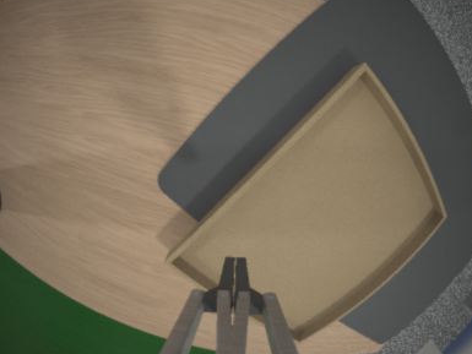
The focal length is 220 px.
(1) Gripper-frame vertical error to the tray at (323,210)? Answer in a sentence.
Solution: Moving 0.013 metres up aligns it.
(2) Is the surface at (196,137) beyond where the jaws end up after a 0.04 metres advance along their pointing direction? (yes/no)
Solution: yes
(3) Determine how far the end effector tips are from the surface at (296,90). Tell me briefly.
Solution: Estimated at 0.165 metres.
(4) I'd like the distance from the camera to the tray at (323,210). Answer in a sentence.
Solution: It's roughly 0.225 metres from the lens.
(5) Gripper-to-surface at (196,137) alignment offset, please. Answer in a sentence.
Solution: Translate 0.040 metres to the left and 0.089 metres up.
